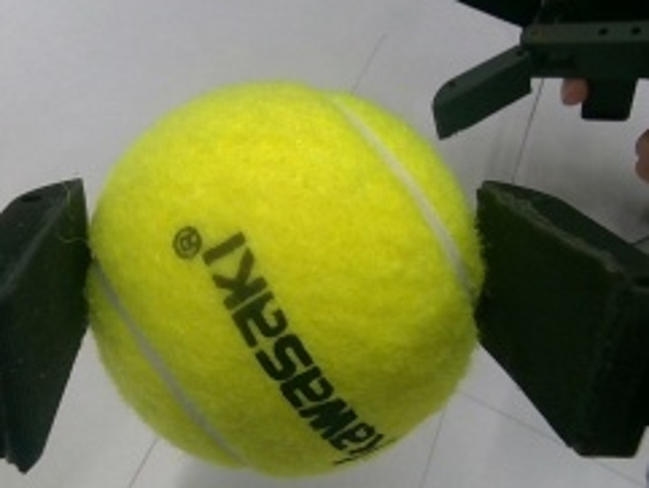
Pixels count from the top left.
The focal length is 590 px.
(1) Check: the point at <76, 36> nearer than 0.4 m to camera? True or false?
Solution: True
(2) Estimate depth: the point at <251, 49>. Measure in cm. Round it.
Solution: About 32 cm
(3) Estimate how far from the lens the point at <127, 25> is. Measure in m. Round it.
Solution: About 0.30 m
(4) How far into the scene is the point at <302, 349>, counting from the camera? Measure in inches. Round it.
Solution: About 3 in
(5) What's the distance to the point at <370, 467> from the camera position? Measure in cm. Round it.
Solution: About 21 cm
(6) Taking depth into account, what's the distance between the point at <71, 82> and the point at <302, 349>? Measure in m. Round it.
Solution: About 0.25 m
